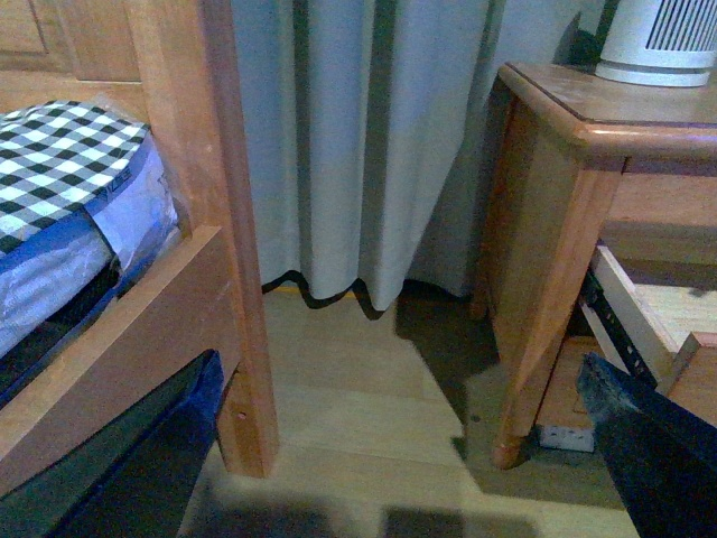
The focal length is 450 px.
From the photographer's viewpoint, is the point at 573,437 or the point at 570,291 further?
the point at 573,437

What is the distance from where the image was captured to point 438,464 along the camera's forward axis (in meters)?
0.654

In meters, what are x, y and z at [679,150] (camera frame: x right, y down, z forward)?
(0.271, -0.105, 0.373)

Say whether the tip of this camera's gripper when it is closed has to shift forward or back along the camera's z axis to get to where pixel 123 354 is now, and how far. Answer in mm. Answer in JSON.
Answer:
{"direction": "forward", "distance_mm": 170}

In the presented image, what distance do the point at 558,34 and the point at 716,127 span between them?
0.397 meters

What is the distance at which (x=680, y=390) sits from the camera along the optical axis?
298 mm

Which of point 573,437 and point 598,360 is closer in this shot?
point 598,360

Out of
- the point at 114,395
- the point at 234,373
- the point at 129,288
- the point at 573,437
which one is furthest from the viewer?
the point at 573,437

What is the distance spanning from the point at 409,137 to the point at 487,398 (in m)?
0.456

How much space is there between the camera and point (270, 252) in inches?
34.76

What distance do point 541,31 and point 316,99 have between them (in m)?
0.362

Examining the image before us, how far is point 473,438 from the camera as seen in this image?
69.1 cm

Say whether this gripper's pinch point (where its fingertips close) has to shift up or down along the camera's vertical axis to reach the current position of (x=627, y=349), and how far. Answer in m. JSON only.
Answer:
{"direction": "down", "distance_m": 0.039}

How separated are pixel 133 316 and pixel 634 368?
0.370 metres

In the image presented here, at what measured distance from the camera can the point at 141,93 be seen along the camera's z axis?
0.357 meters

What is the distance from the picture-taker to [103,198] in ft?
0.981

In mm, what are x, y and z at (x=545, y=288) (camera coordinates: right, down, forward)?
(197, 14, 469)

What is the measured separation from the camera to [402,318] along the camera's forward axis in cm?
94.2

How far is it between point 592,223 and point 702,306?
5.34 inches

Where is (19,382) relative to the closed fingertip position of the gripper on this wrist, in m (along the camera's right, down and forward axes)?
(-0.196, 0.038, 0.143)

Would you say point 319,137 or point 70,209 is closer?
point 70,209

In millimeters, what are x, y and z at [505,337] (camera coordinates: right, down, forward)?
(207, 88, 627)

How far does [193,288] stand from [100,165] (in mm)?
112

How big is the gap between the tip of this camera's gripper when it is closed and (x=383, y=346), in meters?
0.773

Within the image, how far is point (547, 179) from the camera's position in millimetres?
483

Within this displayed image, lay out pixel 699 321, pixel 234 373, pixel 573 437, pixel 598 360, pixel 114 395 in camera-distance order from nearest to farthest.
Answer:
pixel 598 360 → pixel 114 395 → pixel 699 321 → pixel 234 373 → pixel 573 437

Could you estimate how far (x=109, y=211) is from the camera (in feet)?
0.991
